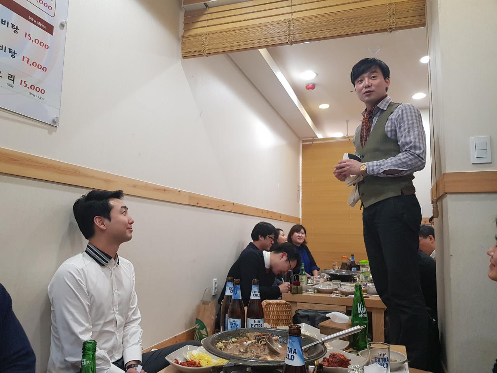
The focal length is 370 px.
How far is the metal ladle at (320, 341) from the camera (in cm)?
116.3
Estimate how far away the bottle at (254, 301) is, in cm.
149.1
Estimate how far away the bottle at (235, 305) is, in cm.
147.9
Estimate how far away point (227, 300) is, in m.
1.523
